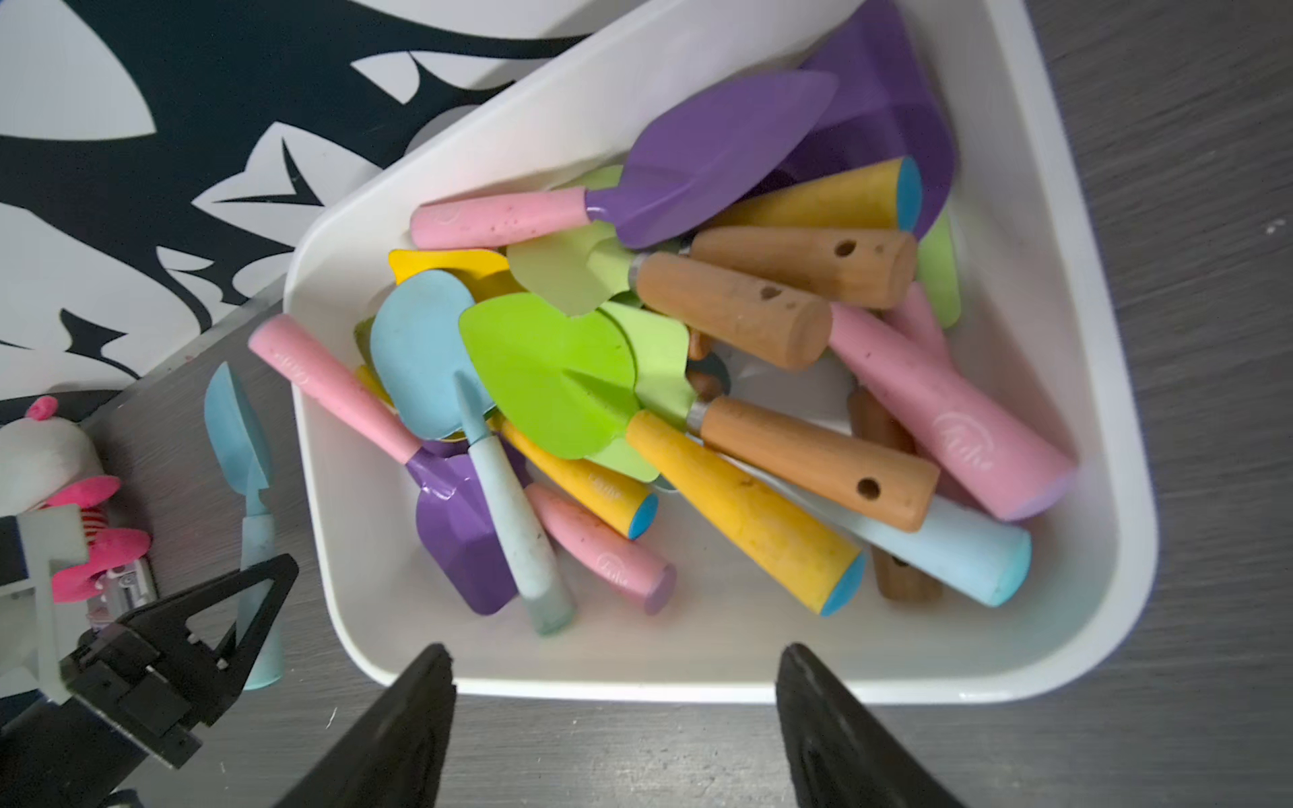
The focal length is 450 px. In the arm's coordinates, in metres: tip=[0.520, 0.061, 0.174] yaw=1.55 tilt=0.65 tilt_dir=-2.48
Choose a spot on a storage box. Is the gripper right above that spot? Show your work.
Storage box: pixel (1034, 338)
Spot straight below the gripper: (729, 548)
Gap right in the image: about 0.098 m
Gap up in the image: about 0.075 m
Image right, in the arm's axes = (cos(yaw), sin(yaw)) = (cos(1.55), sin(1.55)) = (0.021, 1.000)
Image up, in the arm's axes = (-sin(yaw), cos(yaw)) = (-1.000, 0.021)
Move = gap right * image right + gap up * image up = 0.098 * (0.021, 1.000) + 0.075 * (-1.000, 0.021) = (-0.073, 0.100) m
New position = tip + move = (0.520, 0.061) + (-0.073, 0.100) = (0.447, 0.161) m
Distance to move = sqrt((-0.073)^2 + 0.100^2) = 0.124 m
Lined up (within 0.02 m)? 0.124 >= 0.02, so no
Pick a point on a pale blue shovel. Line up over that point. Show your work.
Pale blue shovel: pixel (236, 433)
Spot straight below the gripper: (729, 548)
Gap right in the image: about -0.319 m
Gap up in the image: about 0.037 m
Image right, in the arm's axes = (cos(yaw), sin(yaw)) = (cos(1.55), sin(1.55)) = (0.021, 1.000)
Image up, in the arm's axes = (-sin(yaw), cos(yaw)) = (-1.000, 0.021)
Move = gap right * image right + gap up * image up = -0.319 * (0.021, 1.000) + 0.037 * (-1.000, 0.021) = (-0.044, -0.318) m
New position = tip + move = (0.520, 0.061) + (-0.044, -0.318) = (0.476, -0.257) m
Distance to move = sqrt((-0.044)^2 + (-0.318)^2) = 0.321 m
Lined up before moving (within 0.02 m)? 0.321 >= 0.02, so no
